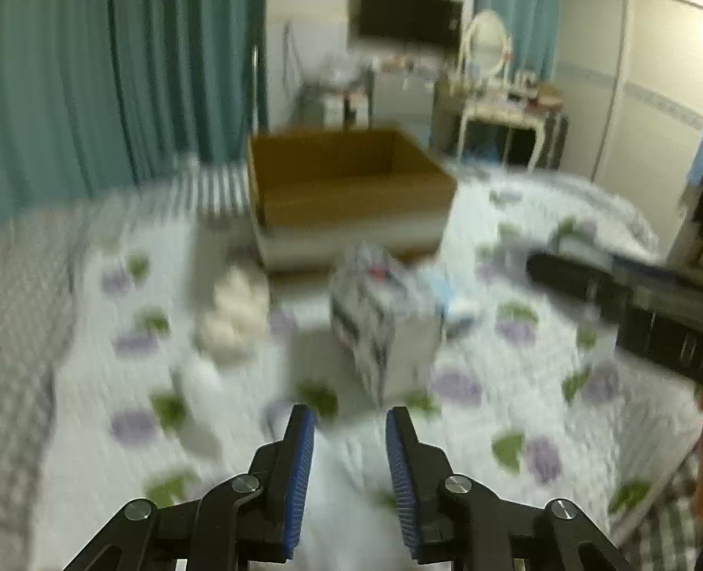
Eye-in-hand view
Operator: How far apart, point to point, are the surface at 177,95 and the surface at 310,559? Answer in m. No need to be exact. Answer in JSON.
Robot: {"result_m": 2.39}
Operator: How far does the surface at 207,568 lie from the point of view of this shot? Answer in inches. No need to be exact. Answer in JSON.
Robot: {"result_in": 2}
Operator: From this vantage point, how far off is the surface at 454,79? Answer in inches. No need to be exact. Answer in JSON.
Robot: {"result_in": 79}
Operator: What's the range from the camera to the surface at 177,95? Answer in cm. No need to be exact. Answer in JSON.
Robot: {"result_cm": 181}
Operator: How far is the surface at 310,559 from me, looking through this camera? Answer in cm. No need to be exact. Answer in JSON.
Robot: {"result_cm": 15}
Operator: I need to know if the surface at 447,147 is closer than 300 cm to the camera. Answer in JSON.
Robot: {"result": true}
